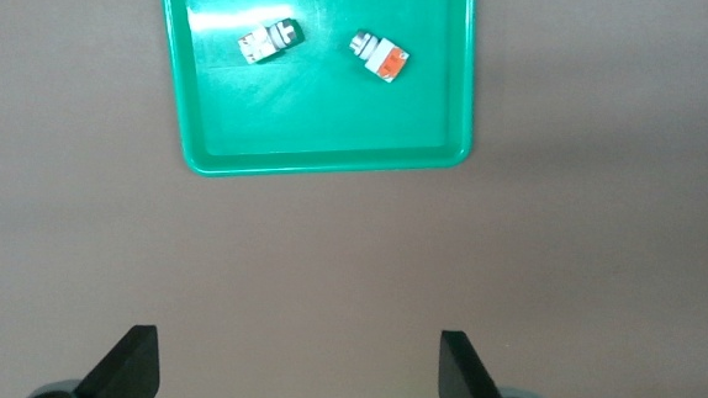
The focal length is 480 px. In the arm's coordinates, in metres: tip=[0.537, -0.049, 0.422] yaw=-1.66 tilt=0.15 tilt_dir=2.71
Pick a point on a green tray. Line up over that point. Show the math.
Green tray: pixel (315, 141)
Where the gripper would land: (338, 149)
Gap right in the picture ~ -0.028 m
Gap up in the picture ~ 0.011 m
Picture right, in the arm's axes = (cos(yaw), sin(yaw)) = (cos(-1.66), sin(-1.66)) = (-0.089, -0.996)
Picture up, in the arm's axes = (-sin(yaw), cos(yaw)) = (0.996, -0.089)
Move = gap right * picture right + gap up * picture up = -0.028 * (-0.089, -0.996) + 0.011 * (0.996, -0.089) = (0.013, 0.027) m
Target = tip + move = (0.537, -0.049) + (0.013, 0.027) = (0.550, -0.022) m
Distance to move = sqrt(0.013**2 + 0.027**2) = 0.030 m
Lined up before the move (within 0.02 m)? 0.030 >= 0.02, so no
